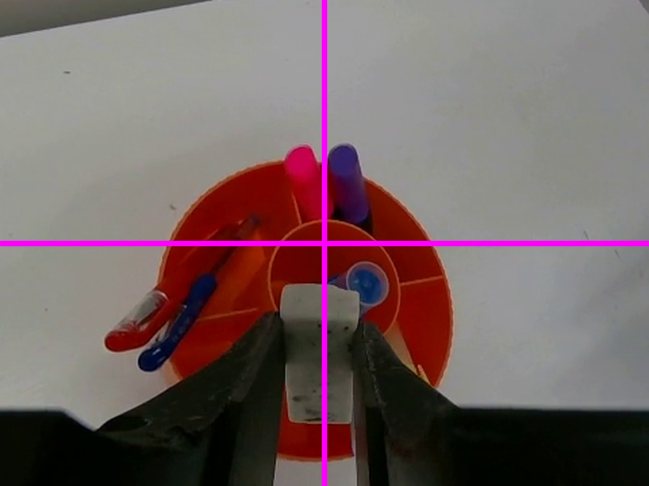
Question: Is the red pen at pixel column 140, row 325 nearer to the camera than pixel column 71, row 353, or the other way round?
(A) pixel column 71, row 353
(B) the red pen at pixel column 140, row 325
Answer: (B)

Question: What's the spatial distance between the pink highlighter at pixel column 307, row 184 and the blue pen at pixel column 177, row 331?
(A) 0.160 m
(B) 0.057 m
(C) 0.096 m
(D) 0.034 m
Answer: (C)

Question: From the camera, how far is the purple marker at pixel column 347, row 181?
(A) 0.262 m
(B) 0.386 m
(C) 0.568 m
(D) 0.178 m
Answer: (A)

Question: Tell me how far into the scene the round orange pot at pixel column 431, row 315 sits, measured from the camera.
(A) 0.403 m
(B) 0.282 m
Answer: (B)

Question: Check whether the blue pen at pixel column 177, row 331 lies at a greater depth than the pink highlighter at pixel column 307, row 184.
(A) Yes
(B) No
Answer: (B)

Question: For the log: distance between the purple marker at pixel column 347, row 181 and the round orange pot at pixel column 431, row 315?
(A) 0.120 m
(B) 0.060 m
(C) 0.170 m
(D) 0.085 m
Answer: (D)

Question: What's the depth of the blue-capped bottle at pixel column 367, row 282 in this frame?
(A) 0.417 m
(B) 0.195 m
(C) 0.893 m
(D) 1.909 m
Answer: (B)

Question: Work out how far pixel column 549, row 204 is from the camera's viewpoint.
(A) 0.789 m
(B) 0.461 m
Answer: (B)

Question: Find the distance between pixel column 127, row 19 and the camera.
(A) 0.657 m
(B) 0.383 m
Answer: (B)

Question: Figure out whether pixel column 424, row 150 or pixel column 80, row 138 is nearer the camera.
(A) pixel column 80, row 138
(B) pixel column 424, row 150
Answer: (A)

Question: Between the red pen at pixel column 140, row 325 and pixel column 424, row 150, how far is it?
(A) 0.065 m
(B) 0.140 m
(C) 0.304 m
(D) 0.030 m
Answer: (C)

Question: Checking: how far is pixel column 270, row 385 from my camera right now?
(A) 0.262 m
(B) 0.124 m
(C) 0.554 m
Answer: (B)

